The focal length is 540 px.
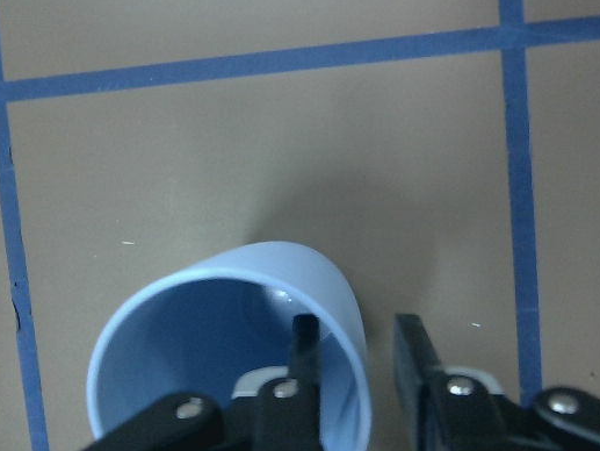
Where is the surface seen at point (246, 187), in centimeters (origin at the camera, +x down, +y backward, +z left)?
(-1.8, -25.9, 2.5)

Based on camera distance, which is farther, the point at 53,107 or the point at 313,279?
the point at 53,107

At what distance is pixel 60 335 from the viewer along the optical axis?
28.6 cm

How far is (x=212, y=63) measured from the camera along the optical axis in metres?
0.25

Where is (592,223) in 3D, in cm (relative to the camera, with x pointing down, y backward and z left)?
(-0.1, -23.3, -12.8)

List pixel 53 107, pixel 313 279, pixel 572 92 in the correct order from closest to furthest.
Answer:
pixel 313 279
pixel 572 92
pixel 53 107

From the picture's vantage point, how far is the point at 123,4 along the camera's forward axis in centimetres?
25.8

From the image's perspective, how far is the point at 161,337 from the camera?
183mm

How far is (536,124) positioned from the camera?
0.23 m

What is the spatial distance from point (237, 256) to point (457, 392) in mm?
93

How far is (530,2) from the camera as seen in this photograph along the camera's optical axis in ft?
0.74

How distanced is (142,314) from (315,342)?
2.28 inches

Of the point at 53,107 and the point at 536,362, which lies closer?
the point at 536,362

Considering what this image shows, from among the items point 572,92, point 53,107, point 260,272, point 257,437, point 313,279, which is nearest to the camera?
point 257,437

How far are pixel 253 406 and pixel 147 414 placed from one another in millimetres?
21

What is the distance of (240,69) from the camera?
0.25 meters

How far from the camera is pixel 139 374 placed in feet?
0.56

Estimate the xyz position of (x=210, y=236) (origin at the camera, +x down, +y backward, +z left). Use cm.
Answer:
(0.5, -26.5, 4.3)

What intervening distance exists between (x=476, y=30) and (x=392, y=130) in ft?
0.18

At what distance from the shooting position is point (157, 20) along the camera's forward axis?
0.840 feet

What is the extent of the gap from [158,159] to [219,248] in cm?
5.2

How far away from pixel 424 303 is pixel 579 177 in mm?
88

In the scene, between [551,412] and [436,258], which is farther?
[436,258]
